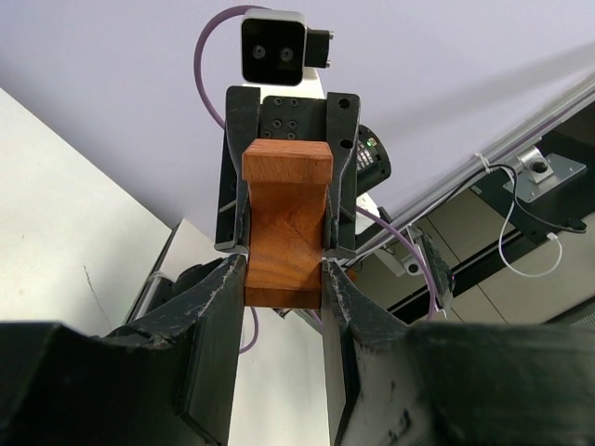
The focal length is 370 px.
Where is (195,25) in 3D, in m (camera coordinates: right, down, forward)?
(-0.164, -0.325, 0.585)

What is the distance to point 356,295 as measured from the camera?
10.3 centimetres

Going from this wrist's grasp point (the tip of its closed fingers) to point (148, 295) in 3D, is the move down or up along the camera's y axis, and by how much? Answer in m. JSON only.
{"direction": "down", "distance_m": 0.086}

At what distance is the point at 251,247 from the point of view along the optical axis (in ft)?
0.473

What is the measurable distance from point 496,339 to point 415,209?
74.3cm

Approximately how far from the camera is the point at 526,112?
67.1cm

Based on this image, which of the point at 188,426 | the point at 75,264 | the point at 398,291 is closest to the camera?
the point at 188,426

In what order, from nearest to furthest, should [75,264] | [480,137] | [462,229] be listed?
[75,264], [480,137], [462,229]

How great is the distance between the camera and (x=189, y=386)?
0.227ft

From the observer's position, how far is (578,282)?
2505 millimetres

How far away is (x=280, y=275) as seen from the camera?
13.9cm

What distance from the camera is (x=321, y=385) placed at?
81.0cm

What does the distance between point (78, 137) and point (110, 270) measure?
0.289 meters

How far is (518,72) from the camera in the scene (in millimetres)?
633

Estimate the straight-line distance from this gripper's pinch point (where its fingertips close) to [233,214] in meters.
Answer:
0.077

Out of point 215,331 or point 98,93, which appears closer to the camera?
point 215,331

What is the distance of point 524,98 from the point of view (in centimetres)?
65.7

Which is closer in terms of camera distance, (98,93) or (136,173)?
(98,93)

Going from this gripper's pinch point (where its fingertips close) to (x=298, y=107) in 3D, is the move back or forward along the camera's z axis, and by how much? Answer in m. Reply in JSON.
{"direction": "forward", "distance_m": 0.087}

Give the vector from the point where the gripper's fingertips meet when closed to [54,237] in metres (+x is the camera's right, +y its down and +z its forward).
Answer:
(-0.324, -0.002, 0.341)

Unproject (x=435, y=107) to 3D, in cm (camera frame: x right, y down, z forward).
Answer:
(25.1, -21.6, 65.9)

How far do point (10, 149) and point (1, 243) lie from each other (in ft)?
0.585

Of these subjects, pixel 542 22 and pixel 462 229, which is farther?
pixel 462 229

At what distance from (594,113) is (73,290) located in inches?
36.93

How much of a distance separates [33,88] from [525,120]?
2.898 ft

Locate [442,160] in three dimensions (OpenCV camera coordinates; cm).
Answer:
(28.4, -12.9, 71.0)

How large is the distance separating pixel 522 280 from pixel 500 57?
2.447 metres
